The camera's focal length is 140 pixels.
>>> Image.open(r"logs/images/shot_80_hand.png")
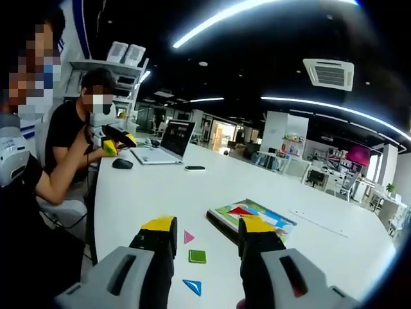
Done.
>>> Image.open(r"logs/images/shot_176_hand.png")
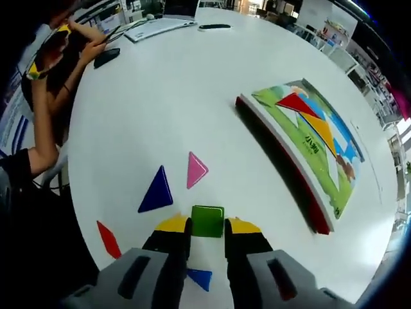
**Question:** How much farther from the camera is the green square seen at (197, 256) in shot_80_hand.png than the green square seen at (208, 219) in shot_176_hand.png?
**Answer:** 3.1 in

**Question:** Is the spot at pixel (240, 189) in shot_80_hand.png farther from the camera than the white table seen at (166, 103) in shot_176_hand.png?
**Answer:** Yes

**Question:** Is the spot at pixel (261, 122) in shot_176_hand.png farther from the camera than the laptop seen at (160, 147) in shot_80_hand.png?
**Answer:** No

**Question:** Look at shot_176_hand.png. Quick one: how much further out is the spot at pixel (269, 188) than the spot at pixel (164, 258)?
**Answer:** About 3.3 in

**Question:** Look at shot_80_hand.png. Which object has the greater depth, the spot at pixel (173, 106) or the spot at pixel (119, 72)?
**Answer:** The spot at pixel (173, 106)

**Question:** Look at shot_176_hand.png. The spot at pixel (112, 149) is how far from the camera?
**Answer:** About 5.8 in

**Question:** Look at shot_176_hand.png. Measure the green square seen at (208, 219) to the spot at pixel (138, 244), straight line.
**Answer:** About 3.3 in

